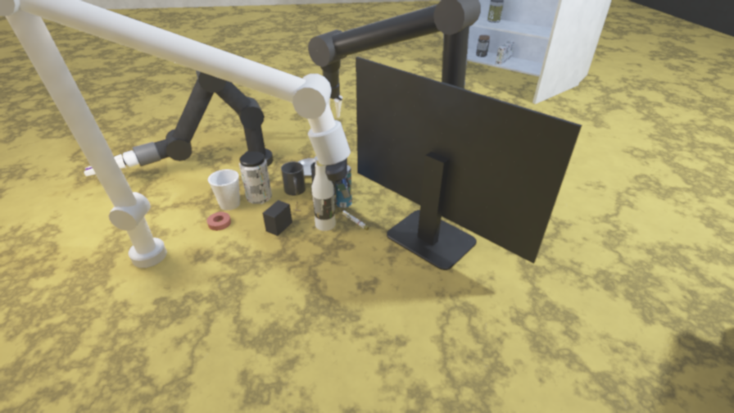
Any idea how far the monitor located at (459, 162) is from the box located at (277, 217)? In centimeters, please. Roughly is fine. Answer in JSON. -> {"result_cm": 53}
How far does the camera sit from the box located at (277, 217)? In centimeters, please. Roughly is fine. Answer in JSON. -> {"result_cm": 118}
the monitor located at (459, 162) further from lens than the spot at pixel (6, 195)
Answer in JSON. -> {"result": false}
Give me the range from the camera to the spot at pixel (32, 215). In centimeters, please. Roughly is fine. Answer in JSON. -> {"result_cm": 129}
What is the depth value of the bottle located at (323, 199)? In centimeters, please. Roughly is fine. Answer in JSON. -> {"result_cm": 116}
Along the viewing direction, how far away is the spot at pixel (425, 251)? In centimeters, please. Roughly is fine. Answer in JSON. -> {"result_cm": 115}
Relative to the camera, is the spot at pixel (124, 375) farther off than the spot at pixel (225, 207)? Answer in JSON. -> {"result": false}
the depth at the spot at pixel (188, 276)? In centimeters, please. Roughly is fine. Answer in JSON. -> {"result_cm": 109}
